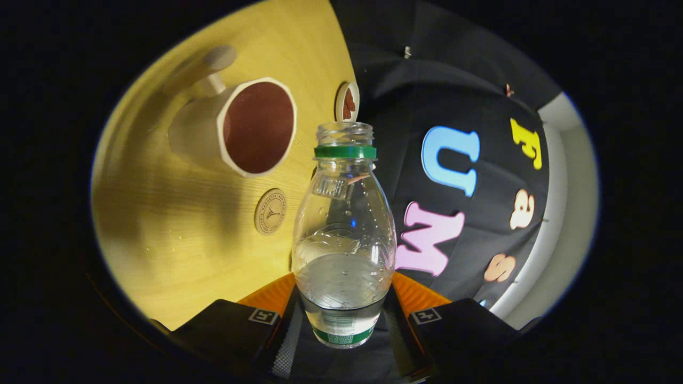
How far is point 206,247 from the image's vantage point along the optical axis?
0.177 m

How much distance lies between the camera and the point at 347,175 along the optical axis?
0.286 feet

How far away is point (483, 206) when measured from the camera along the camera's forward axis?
2.016 ft

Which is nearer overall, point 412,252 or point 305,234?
point 305,234

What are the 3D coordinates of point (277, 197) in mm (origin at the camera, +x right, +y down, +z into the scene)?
(-141, -4, 338)

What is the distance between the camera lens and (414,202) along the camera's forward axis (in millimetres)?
664

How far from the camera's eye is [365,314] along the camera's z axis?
0.089m

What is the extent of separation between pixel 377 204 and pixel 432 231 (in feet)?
2.205

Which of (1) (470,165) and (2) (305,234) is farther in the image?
(1) (470,165)

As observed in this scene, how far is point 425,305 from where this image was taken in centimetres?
7.4

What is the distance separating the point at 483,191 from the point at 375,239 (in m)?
0.808

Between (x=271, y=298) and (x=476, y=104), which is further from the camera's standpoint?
(x=476, y=104)

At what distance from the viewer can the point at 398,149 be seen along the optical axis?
680 millimetres

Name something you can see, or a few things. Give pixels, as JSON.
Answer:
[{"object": "yellow wooden desk", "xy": [175, 256]}]

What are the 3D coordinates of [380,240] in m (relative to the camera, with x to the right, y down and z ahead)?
(0.018, 0.025, 0.088)

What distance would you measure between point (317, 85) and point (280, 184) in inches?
12.77

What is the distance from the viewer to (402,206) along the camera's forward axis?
0.672 m

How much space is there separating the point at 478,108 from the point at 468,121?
16.6 cm
